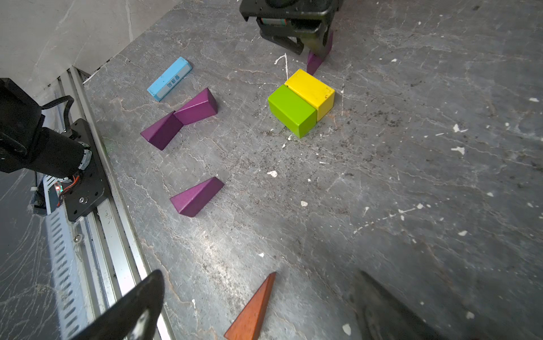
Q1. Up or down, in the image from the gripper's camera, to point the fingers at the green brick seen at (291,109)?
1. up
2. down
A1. 1

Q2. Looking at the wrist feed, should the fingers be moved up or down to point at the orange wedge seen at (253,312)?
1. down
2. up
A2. 1

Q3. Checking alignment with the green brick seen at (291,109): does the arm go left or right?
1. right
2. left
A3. 1

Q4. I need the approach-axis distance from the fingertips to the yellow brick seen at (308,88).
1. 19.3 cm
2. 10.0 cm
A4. 1

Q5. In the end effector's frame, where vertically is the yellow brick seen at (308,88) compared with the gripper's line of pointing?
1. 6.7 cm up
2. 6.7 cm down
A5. 1

